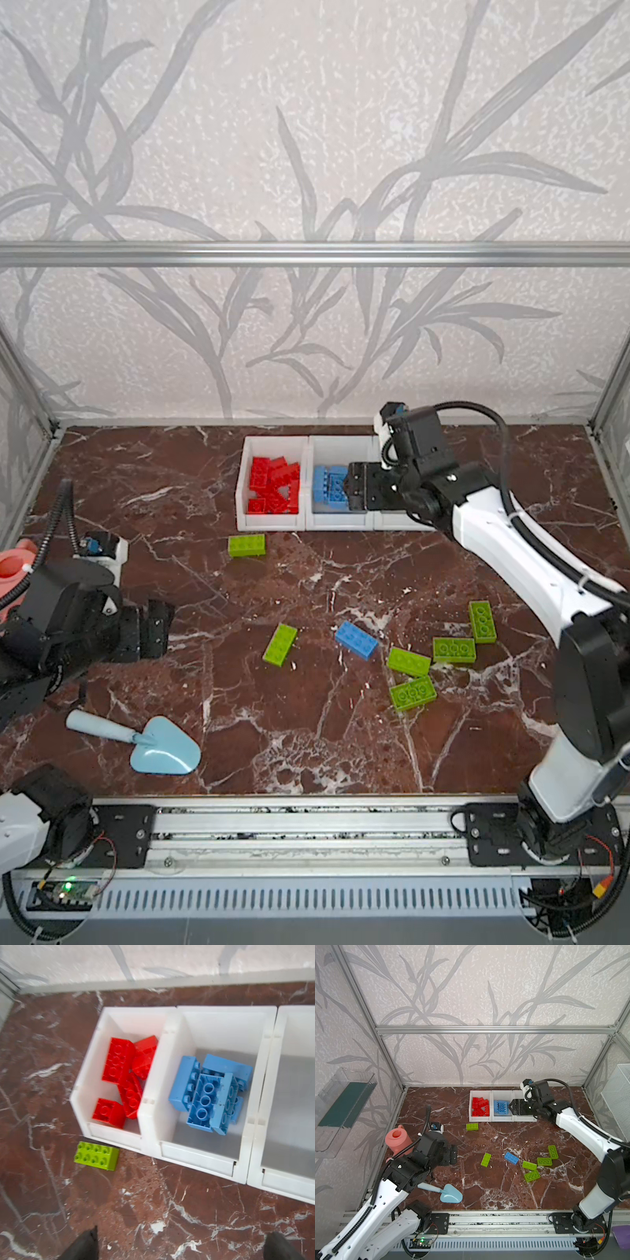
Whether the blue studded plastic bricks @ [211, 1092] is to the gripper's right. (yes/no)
yes

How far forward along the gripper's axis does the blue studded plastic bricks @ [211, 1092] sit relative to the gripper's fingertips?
19.2 centimeters

